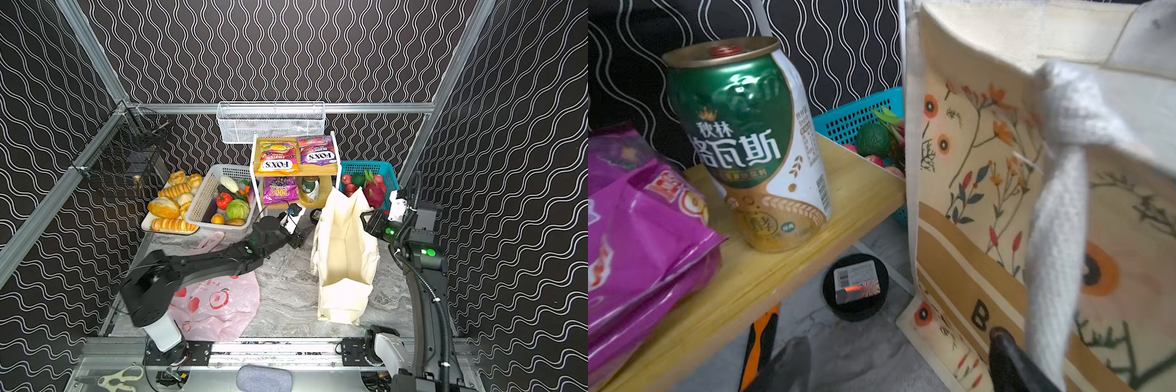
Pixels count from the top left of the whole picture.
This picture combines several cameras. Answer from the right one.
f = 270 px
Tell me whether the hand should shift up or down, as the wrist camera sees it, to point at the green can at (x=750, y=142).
up
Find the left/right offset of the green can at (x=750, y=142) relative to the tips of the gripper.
left 7.5 centimeters
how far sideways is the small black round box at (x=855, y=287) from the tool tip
left 5.4 centimeters
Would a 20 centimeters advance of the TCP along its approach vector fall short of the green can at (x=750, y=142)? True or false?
false
